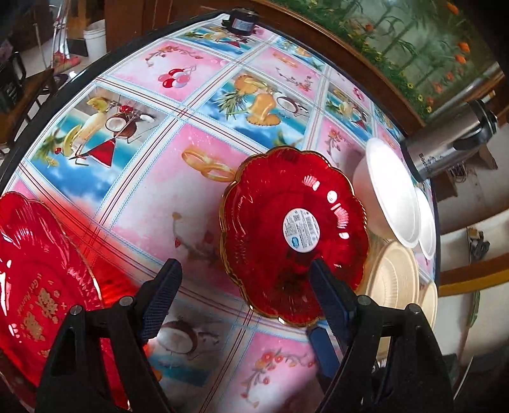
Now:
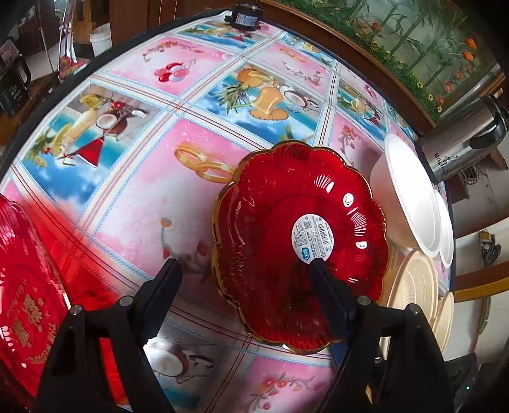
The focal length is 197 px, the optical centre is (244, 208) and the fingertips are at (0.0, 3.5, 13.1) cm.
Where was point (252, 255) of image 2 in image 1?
[251, 242]
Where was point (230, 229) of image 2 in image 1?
[233, 221]
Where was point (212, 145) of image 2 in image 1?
[215, 149]
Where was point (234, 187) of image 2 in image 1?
[236, 186]
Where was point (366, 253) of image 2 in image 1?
[348, 243]
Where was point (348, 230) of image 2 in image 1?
[332, 223]
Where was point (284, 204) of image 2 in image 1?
[277, 200]
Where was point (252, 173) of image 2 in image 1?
[250, 175]
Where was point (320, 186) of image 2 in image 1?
[308, 185]
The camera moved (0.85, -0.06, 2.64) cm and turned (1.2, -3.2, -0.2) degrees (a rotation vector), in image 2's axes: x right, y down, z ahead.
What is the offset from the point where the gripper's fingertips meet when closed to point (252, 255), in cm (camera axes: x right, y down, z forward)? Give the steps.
Same point in image 1: (251, 242)
Lens distortion: small
Corrected for the turn = (251, 242) rotated by (-1.2, 3.2, 0.2) degrees = (262, 246)
Disparity in x = 262 - 252 = 10 px
Pixels from centre = 262 - 244 = 18 px
Depth = (focal length * move right - pixels from centre * move ahead) / disparity = (197 * 0.85 - 18 * 2.64) / 10 = (167.45 - 47.52) / 10 = 119.93 / 10 = 12.0 cm
Right of the camera = (x - centre x) * depth / focal length = (252 - 244) * 12.0 / 197 = 0.5 cm
Down from the camera = (y - centre y) * depth / focal length = (255 - 208) * 12.0 / 197 = 2.9 cm
Offset = (right, down, depth) - fingertips = (0.5, 2.9, 12.0) - (0.0, 3.5, 13.1) = (0.5, -0.6, -1.1) cm
Would the fingertips close on that exact spot? yes
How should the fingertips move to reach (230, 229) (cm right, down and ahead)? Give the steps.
Same point in image 1: (233, 221)
Lens distortion: small
Corrected for the turn = (233, 221) rotated by (-1.2, 3.2, 0.2) degrees = (244, 225)
Disparity in x = 244 - 230 = 14 px
Pixels from centre = 244 - 244 = 0 px
Depth = (focal length * move right - pixels from centre * move ahead) / disparity = (197 * 0.85 - 0 * 2.64) / 14 = (167.45 - 0) / 14 = 167.45 / 14 = 12.0 cm
Right of the camera = (x - centre x) * depth / focal length = (230 - 244) * 12.0 / 197 = -0.9 cm
Down from the camera = (y - centre y) * depth / focal length = (229 - 208) * 12.0 / 197 = 1.3 cm
Offset = (right, down, depth) - fingertips = (-0.9, 1.3, 12.0) - (0.0, 3.5, 13.1) = (-0.9, -2.2, -1.1) cm
Would the fingertips close on that exact spot? no
